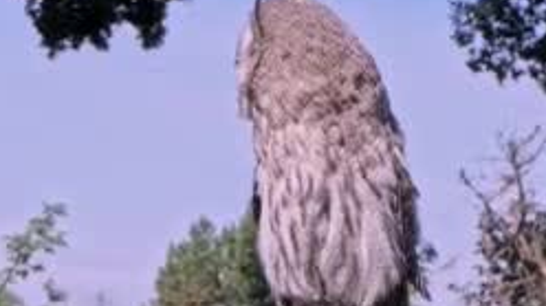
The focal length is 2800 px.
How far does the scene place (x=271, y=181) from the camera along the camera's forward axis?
5293 millimetres

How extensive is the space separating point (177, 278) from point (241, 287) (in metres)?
0.60

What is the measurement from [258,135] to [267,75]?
0.42 feet

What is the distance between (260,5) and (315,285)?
57cm

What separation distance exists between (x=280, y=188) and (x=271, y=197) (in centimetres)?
4

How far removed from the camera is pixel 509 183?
13.4 metres

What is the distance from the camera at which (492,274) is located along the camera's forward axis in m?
13.5

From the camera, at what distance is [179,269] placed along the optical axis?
17.7 metres

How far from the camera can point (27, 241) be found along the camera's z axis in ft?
51.1

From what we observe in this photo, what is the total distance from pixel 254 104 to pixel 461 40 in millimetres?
10820

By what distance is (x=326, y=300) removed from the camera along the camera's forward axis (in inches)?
205

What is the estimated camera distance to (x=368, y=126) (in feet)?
17.3

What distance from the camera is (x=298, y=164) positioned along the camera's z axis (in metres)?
5.25

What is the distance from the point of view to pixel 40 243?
51.1 ft

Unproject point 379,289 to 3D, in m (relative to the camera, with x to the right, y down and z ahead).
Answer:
(0.20, 0.26, 5.24)

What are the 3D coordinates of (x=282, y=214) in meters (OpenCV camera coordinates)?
(0.02, 0.12, 5.26)

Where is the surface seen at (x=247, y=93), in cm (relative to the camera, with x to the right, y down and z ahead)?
(-5, -11, 529)
